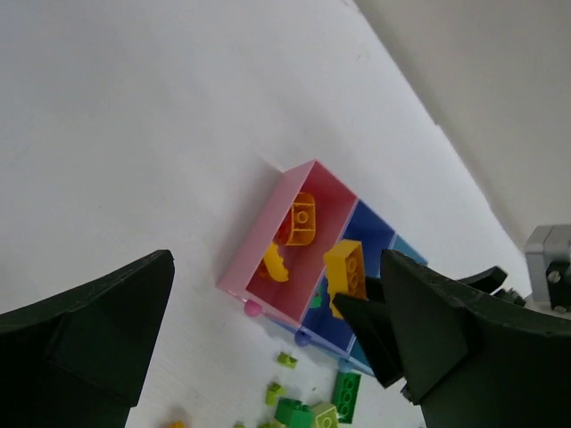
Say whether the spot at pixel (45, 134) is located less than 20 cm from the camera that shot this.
no
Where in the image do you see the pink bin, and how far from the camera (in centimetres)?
(260, 242), 36.7 cm
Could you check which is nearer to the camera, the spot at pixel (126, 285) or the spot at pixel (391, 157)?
spot at pixel (126, 285)
